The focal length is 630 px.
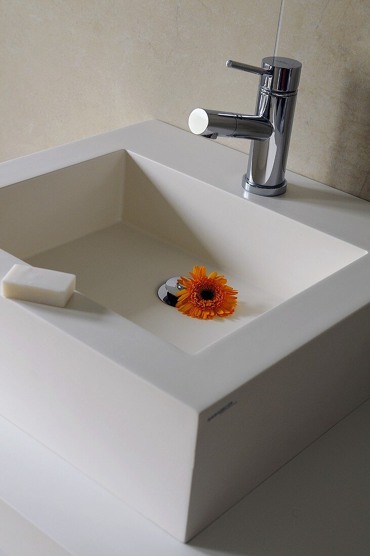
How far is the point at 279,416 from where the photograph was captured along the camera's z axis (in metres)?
0.69

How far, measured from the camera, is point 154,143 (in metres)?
1.09

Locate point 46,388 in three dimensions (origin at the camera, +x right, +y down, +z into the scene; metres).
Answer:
(-0.15, 0.12, 0.70)

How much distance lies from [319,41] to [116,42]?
0.43 metres

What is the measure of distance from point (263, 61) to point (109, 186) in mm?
341

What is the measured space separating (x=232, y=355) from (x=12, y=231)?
18.4 inches

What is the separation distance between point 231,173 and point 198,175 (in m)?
0.06

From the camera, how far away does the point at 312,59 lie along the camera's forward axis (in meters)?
0.93

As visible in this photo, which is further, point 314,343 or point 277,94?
point 277,94

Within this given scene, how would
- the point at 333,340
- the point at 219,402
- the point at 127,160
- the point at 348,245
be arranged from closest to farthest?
the point at 219,402 < the point at 333,340 < the point at 348,245 < the point at 127,160

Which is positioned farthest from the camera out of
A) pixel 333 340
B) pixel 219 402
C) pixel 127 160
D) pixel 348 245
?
pixel 127 160

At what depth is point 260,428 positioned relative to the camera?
2.18 ft

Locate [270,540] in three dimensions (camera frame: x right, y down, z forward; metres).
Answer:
(0.09, 0.28, 0.66)

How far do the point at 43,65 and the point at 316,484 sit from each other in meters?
1.03

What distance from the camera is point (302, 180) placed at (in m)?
1.00

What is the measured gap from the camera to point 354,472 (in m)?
0.74

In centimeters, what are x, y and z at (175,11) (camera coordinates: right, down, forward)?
(-2, -45, 106)

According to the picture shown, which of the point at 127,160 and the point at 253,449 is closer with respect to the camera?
the point at 253,449

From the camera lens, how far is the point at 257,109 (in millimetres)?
897

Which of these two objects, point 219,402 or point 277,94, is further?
point 277,94

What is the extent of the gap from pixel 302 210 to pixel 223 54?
12.3 inches

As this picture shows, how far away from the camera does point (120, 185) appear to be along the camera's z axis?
108cm

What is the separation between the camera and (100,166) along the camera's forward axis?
1033mm
